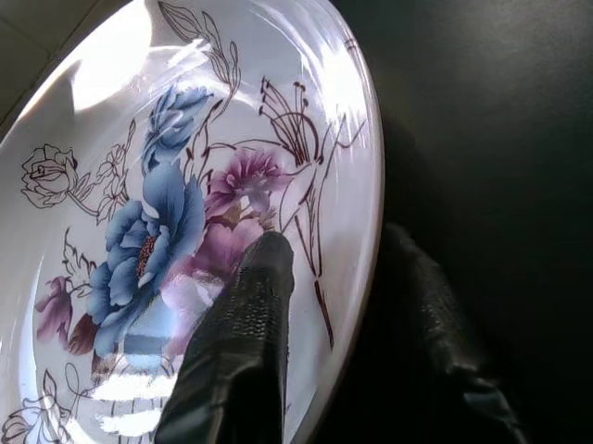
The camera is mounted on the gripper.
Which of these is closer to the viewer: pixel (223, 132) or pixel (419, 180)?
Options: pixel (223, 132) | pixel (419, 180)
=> pixel (419, 180)
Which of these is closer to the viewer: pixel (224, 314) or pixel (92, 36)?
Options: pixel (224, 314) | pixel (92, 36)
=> pixel (224, 314)
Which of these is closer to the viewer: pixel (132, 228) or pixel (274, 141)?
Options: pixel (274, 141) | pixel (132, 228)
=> pixel (274, 141)
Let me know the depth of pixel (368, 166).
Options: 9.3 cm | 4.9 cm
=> 9.3 cm
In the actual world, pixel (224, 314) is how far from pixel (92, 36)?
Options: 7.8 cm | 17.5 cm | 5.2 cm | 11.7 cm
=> 17.5 cm
